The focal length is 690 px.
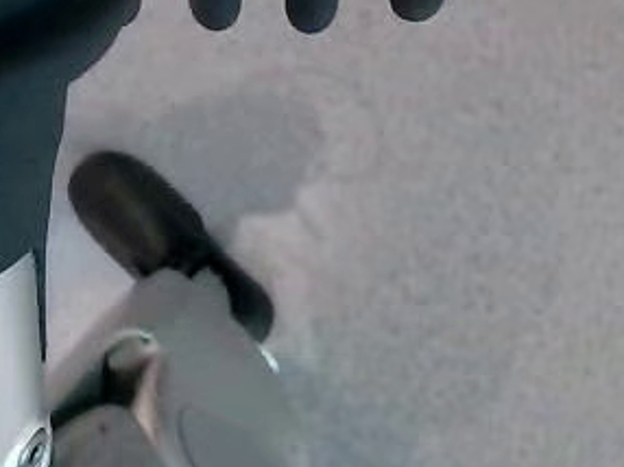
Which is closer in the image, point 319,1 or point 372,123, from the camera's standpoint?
point 319,1

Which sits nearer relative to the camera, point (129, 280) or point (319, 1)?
point (319, 1)

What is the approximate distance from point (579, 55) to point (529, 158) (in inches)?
3.66

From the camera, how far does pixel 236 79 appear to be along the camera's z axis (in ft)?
1.81

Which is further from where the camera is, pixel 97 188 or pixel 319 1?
pixel 97 188

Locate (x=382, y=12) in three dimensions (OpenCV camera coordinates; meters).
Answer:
(0.058, -0.181, 0.557)

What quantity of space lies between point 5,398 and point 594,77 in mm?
563

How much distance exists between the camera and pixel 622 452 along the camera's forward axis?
59.3cm

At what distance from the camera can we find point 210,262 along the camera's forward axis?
536 millimetres

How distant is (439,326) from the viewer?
1.888 ft

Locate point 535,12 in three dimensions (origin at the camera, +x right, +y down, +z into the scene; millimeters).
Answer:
(181, -181, 567)

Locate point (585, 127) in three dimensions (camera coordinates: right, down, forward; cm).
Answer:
(21.9, -8.7, 57.6)

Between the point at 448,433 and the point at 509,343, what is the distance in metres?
0.09

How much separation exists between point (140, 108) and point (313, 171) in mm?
150

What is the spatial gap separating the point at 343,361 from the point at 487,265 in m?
0.14

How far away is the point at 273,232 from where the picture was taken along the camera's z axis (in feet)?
1.84

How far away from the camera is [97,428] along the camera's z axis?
0.23 m

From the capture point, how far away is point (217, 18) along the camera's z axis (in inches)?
7.38

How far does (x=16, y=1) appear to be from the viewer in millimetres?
64

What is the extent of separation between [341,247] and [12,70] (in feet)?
1.65

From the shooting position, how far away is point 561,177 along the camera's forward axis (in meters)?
0.58
